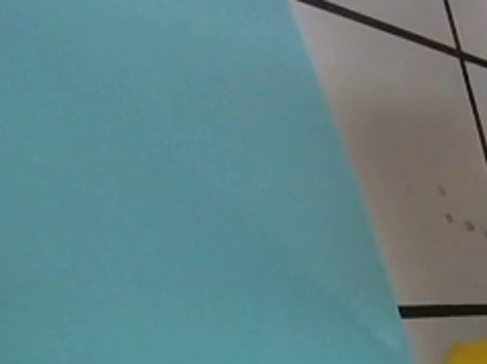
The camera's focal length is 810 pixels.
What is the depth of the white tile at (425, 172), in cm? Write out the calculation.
Real span ≈ 9.5 cm
Opposite edges: (375, 32), (471, 301)
Span in the image = sqrt((471 - 375)^2 + (301 - 32)^2) = 286 px
Distance from the camera = focal length * real span / span in the image = 810 * 9.5 / 286 = 26.9 cm
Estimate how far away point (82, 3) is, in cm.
18.7
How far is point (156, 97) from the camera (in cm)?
19.5
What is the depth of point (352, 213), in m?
0.23
